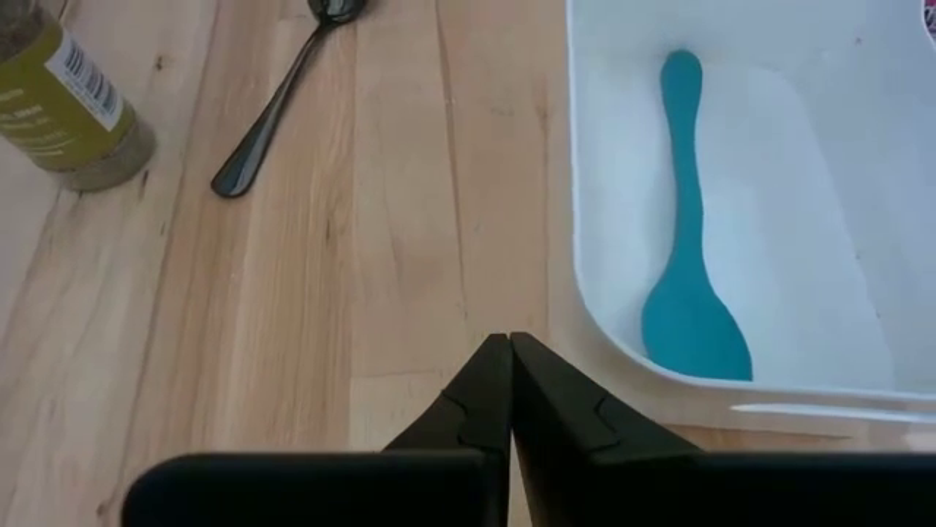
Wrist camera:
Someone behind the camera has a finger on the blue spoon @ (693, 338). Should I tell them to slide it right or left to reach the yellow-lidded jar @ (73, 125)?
left

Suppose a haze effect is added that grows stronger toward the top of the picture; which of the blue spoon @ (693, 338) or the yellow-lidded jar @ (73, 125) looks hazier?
the yellow-lidded jar

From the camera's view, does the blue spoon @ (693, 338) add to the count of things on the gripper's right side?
yes

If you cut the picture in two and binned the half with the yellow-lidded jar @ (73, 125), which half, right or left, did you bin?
left

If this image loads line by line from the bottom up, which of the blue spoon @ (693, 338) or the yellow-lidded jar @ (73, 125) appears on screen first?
the blue spoon

